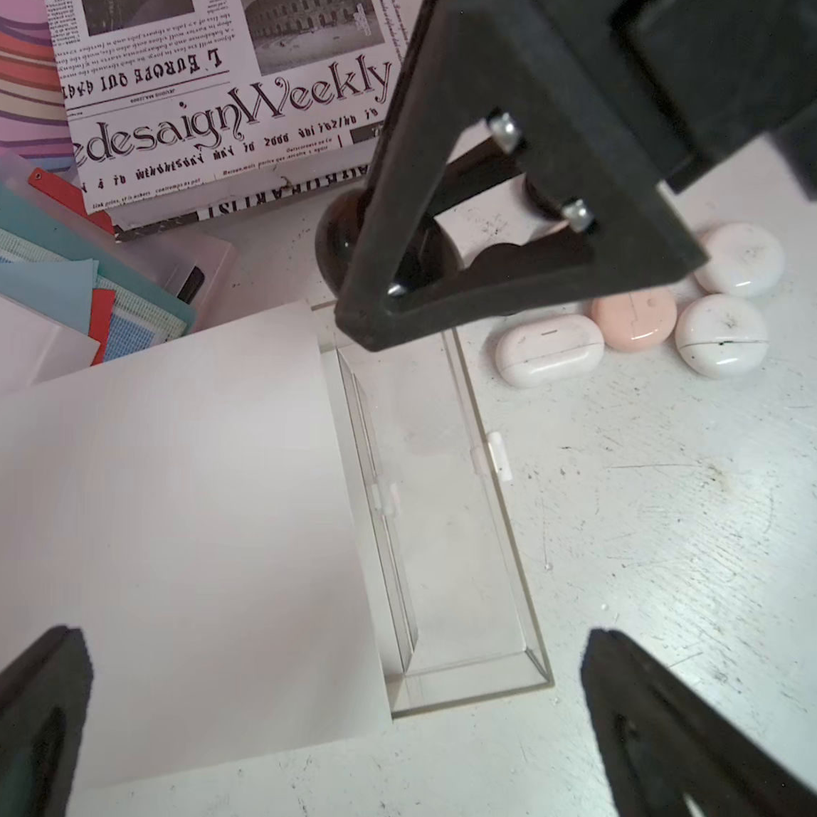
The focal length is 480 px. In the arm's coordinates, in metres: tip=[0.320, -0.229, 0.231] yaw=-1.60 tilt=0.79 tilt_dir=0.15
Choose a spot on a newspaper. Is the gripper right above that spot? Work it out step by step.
Newspaper: pixel (229, 72)
Going straight down, the gripper lands at: (420, 582)
Offset right in the picture ≈ -0.119 m
Offset up in the picture ≈ 0.327 m
Picture right, in the arm's axes = (cos(yaw), sin(yaw)) = (cos(-1.60), sin(-1.60)) = (-0.029, -1.000)
Picture up, in the arm's axes = (-sin(yaw), cos(yaw)) = (1.000, -0.029)
Move = offset right * picture right + offset up * picture up = -0.119 * (-0.029, -1.000) + 0.327 * (1.000, -0.029) = (0.330, 0.110) m
Goal = tip + move = (0.320, -0.229) + (0.330, 0.110) = (0.650, -0.119) m
Length of the move = sqrt(0.330^2 + 0.110^2) = 0.348 m
Lined up (within 0.02 m)? 0.348 >= 0.02, so no
